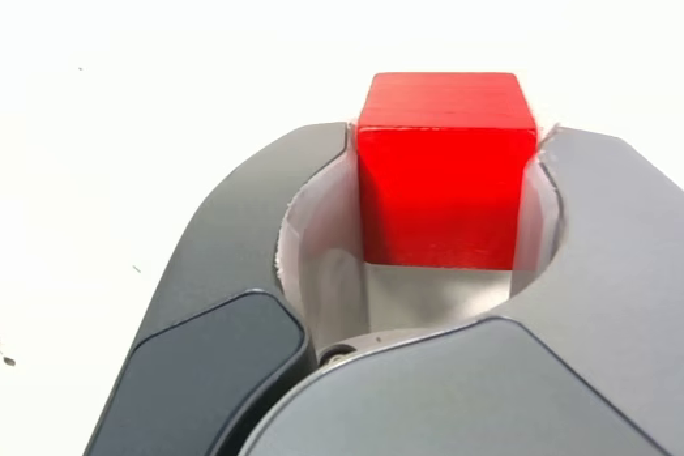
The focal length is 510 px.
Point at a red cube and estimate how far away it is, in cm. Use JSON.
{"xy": [445, 140], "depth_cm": 10.2}
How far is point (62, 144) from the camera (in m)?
0.18
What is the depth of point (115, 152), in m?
0.18
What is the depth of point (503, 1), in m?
0.14
